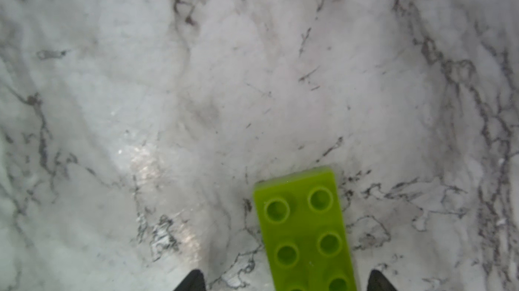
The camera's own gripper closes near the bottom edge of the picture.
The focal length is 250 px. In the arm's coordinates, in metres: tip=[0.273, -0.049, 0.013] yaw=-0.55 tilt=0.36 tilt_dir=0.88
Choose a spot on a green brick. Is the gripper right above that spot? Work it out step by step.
Green brick: pixel (310, 253)
Where the gripper would land: (281, 282)
Offset right in the image ≈ 0.011 m
Offset up in the image ≈ 0.010 m
Image right, in the arm's axes = (cos(yaw), sin(yaw)) = (cos(-0.55), sin(-0.55)) = (0.853, -0.523)
Image up, in the arm's axes = (-sin(yaw), cos(yaw)) = (0.523, 0.853)
Move = offset right × image right + offset up × image up = 0.011 × (0.853, -0.523) + 0.010 × (0.523, 0.853) = (0.015, 0.003) m
Target = tip + move = (0.273, -0.049) + (0.015, 0.003) = (0.288, -0.046) m
Length of the move = √(0.015² + 0.003²) = 0.015 m
Lined up (within 0.02 m)? 0.015 < 0.02, so yes
